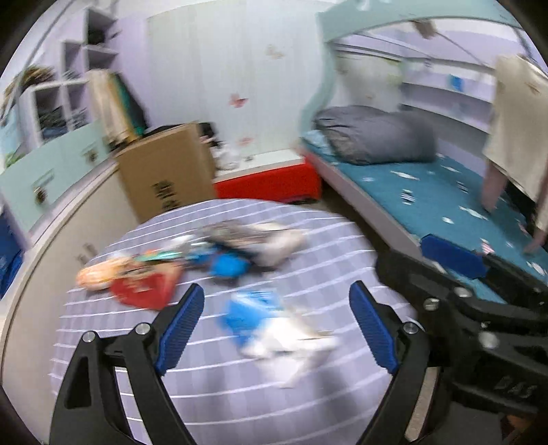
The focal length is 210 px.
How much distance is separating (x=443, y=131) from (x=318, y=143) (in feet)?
4.038

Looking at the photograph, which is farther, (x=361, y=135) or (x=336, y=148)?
(x=336, y=148)

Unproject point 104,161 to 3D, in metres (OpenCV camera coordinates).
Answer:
(-0.961, -0.381, 0.841)

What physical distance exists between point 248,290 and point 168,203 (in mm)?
970

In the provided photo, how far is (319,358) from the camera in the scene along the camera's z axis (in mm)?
184

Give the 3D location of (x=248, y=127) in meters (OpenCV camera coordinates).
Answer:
(-0.221, -0.826, 1.563)

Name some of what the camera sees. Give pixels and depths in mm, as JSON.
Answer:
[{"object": "checked tabletop", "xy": [308, 394], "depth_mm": 155}, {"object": "trash", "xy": [274, 318], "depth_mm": 202}]

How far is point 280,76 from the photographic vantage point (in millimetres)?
1358

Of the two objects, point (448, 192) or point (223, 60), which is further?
point (223, 60)

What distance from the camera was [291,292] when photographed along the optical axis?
257mm

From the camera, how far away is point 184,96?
1270mm

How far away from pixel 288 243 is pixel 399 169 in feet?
4.074

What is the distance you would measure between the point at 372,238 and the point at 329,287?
47.42 inches

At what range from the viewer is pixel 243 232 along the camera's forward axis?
0.951 feet

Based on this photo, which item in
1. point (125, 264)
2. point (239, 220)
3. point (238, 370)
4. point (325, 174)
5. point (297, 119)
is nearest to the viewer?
point (238, 370)

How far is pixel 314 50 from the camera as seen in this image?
1.248 metres

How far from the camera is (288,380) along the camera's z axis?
169 millimetres

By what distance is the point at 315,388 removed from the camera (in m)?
0.159
